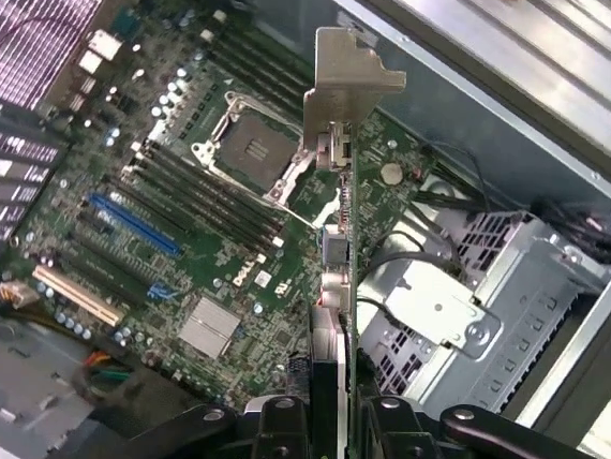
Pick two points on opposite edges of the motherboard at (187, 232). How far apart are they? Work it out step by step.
Physical size ≈ 31.2 cm
Opposite edges: (132, 352), (275, 42)
Size in the image = √((275 − 132)² + (352 − 42)²) = 341 px
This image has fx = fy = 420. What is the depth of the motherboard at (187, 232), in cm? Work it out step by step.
Depth = focal length × physical size / size in the image = 420 × 31.2 / 341 = 38.4 cm
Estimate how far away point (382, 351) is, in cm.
40.9
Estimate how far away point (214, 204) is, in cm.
38.3
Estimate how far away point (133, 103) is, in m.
0.376
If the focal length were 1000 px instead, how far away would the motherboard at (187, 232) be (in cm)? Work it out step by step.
Depth = focal length × physical size / size in the image = 1000 × 31.2 / 341 = 91.5 cm
